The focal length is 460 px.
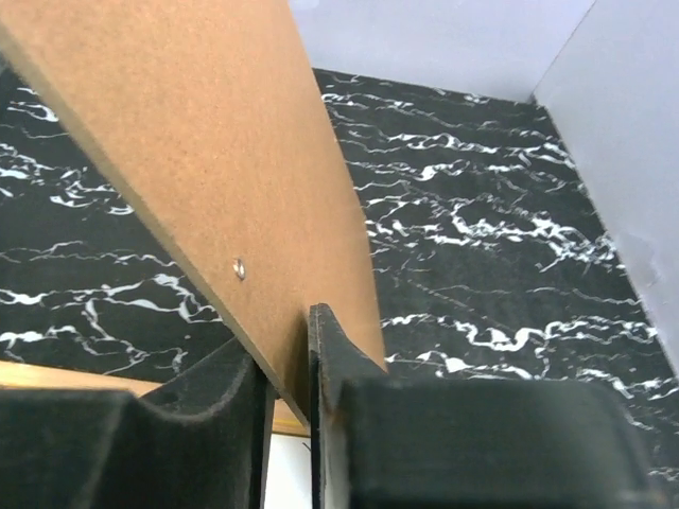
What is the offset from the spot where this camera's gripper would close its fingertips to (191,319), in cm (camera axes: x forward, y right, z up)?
(23.5, -11.0, -3.6)

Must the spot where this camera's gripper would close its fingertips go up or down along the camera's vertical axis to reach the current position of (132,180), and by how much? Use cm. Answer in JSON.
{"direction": "up", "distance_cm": 3.0}

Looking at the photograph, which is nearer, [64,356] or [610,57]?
[64,356]

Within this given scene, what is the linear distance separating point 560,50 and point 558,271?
0.379 m

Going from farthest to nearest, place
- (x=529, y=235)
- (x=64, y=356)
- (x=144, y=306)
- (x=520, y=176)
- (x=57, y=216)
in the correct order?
(x=520, y=176) → (x=529, y=235) → (x=57, y=216) → (x=144, y=306) → (x=64, y=356)

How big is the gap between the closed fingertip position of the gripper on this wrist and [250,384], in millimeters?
69

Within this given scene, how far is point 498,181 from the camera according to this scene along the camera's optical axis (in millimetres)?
590

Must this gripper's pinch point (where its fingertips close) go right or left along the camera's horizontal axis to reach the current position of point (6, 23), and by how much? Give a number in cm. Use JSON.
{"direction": "left", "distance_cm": 2.1}

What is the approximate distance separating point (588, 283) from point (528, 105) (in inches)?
12.48

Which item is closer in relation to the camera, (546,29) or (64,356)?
(64,356)

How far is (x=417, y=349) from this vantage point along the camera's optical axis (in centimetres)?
42.5

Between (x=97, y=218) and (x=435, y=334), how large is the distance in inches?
13.15

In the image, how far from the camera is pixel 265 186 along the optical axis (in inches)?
5.17

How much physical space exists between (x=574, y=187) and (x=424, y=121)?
8.53 inches

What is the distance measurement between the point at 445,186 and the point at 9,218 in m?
0.456

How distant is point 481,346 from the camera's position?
1.461ft

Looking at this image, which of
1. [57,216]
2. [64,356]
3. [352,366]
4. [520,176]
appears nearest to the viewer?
[352,366]

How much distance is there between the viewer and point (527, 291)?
1.641ft

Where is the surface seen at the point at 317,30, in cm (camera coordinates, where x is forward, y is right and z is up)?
(63.6, -3.1, 31.0)

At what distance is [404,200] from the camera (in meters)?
0.528

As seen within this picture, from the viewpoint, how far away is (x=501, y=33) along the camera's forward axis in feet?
2.194

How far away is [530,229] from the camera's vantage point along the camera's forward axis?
556 mm

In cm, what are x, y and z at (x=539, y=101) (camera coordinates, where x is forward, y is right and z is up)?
(74.4, 31.6, 24.3)

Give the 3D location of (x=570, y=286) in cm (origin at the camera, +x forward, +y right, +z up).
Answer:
(51.9, 25.4, -3.6)

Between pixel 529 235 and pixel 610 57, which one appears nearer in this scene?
pixel 529 235

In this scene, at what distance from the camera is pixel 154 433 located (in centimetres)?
3.8

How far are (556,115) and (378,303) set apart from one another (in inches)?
18.33
